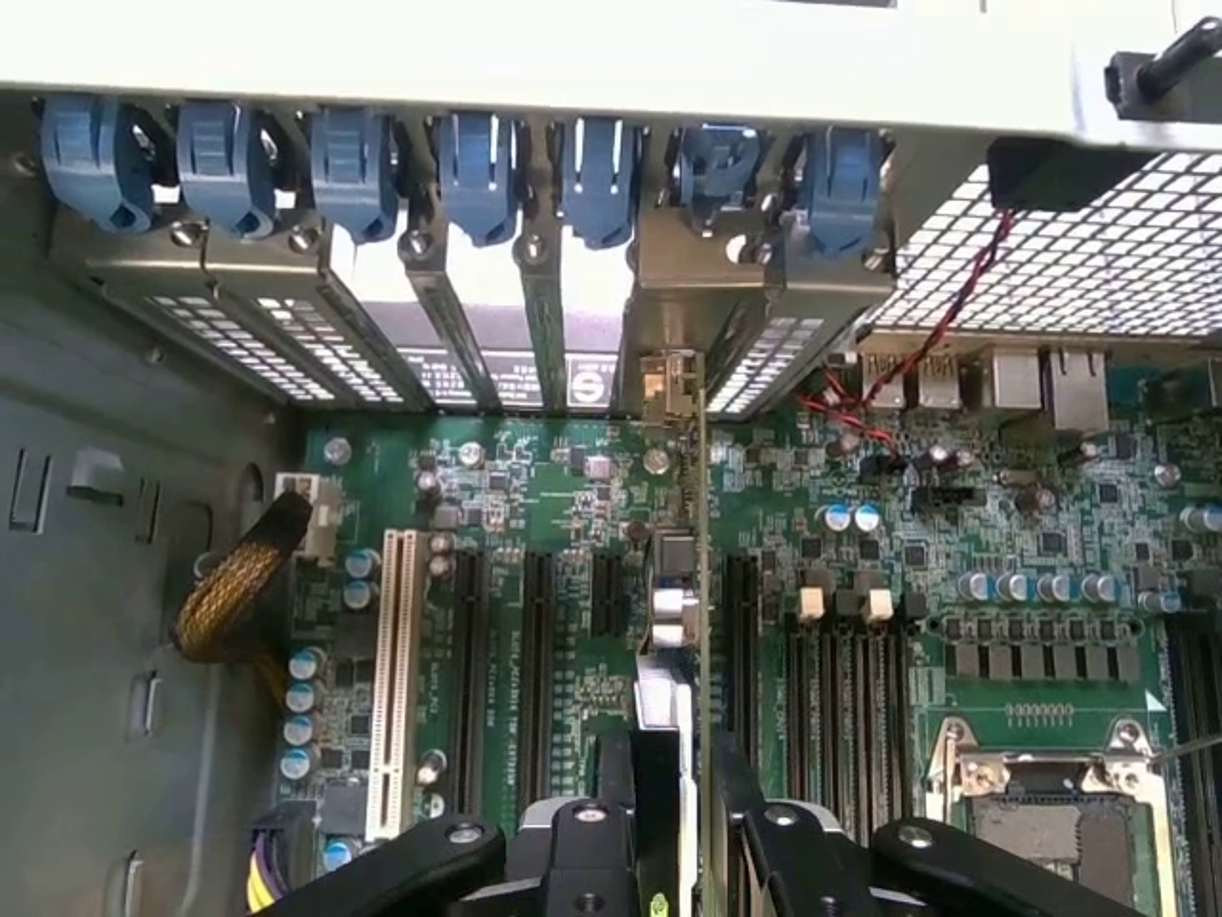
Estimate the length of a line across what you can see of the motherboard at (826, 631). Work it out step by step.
Actual span ≈ 27.5 cm
Endpoints: (292, 603), (1167, 649)
Apparent span = sqrt((1167 - 292)^2 + (649 - 603)^2) = 876 px
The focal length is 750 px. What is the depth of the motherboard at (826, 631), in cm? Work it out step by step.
Distance from the camera = focal length * actual span / apparent span = 750 * 27.5 / 876 = 23.5 cm
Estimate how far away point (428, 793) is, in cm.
21.8
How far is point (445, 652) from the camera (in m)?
0.23
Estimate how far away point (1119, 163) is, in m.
0.10
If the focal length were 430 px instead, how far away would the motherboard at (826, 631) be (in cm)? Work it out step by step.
Distance from the camera = focal length * actual span / apparent span = 430 * 27.5 / 876 = 13.5 cm
